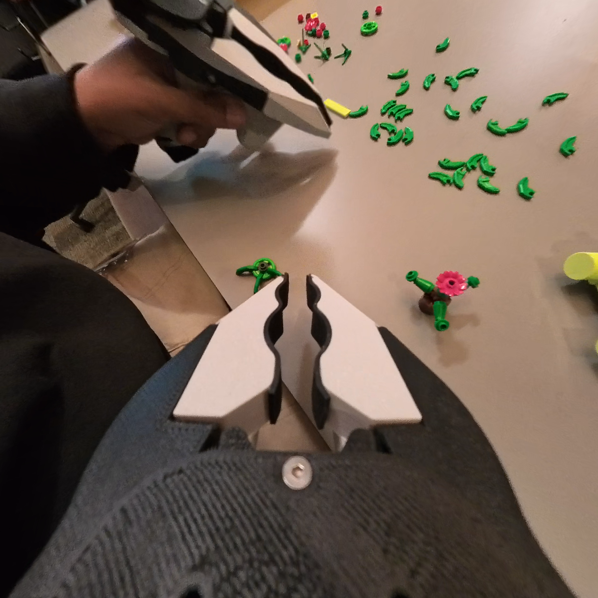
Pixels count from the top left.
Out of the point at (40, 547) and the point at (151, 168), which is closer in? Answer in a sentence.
In the comparison between the point at (40, 547) and the point at (151, 168), the closer to the camera is the point at (40, 547).

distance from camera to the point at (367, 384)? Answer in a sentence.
From where the picture was taken, the point at (367, 384) is about 7.2 centimetres away.

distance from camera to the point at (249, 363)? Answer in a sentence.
The camera sees the point at (249, 363) at a depth of 7.9 centimetres.

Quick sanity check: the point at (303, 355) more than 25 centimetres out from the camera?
no

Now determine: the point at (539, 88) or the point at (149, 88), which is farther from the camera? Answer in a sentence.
Of the point at (539, 88) and the point at (149, 88), the camera is farther from the point at (539, 88).

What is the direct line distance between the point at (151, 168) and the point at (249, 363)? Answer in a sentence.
Between the point at (151, 168) and the point at (249, 363), the distance is 29.2 centimetres.

